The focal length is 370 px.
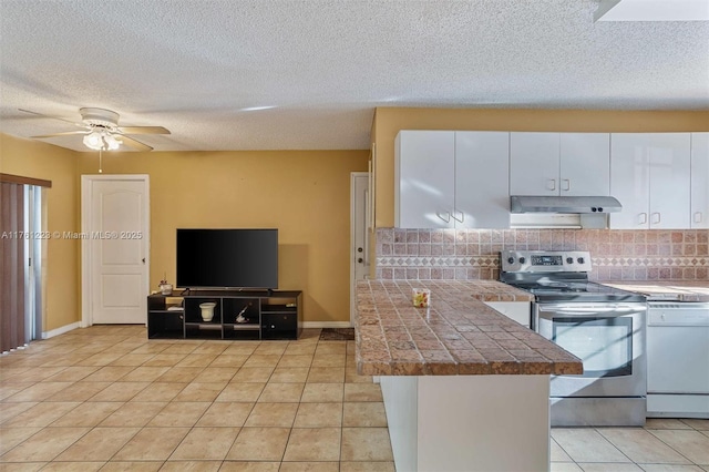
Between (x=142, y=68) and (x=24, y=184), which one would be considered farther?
(x=24, y=184)

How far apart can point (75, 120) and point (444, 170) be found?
11.2 feet

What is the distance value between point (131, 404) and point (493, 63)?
353 centimetres

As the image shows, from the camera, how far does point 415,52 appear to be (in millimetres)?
2213

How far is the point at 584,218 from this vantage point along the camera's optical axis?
123 inches

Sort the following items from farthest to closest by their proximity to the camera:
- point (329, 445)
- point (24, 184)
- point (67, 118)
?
point (24, 184), point (67, 118), point (329, 445)

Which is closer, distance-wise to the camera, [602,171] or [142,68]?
[142,68]

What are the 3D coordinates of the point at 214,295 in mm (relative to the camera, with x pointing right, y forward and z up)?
(-1688, 4512, -714)

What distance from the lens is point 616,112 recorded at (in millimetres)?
3213

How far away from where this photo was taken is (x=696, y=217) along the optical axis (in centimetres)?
296

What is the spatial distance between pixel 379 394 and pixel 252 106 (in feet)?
8.59

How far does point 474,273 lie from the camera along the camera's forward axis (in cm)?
324

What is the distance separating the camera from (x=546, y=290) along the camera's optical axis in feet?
8.84

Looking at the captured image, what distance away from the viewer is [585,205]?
2.83m

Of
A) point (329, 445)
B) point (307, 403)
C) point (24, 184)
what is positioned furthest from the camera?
point (24, 184)

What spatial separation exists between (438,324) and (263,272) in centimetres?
326

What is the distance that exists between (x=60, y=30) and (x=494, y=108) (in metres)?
2.99

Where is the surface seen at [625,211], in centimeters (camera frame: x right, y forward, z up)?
(214, 296, 20)

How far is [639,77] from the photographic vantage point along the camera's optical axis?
2.54 m

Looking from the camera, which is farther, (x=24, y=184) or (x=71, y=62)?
(x=24, y=184)

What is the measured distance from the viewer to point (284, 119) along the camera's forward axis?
139 inches

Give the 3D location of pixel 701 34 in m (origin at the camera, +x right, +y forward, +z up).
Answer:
(1.86, 2.01, 1.08)

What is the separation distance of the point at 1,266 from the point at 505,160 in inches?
199
